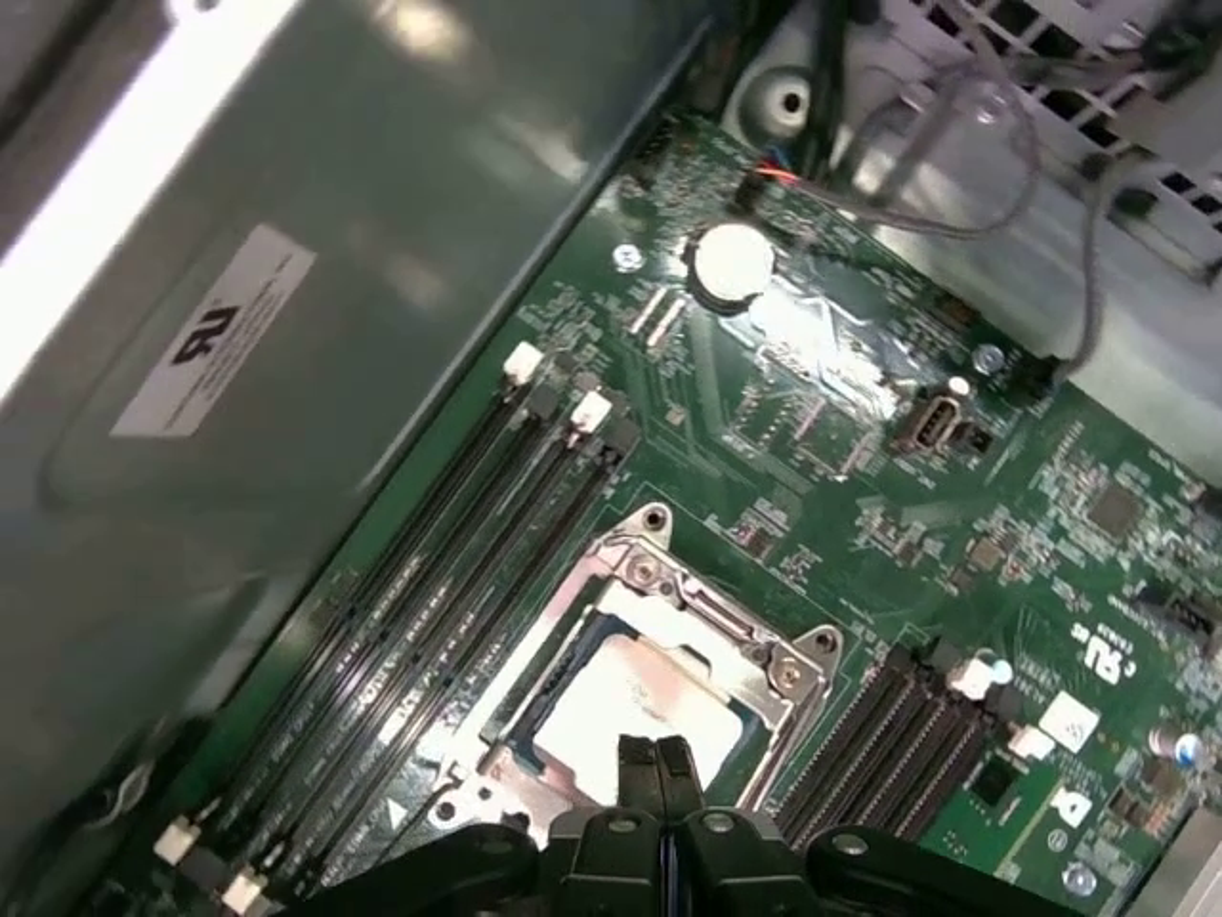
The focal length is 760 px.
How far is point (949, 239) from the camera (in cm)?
21.7
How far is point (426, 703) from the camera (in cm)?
19.6
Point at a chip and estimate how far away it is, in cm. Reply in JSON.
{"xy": [1117, 507], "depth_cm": 20.2}
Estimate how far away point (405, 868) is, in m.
0.091
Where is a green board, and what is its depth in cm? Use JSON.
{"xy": [1016, 549], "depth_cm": 20.2}
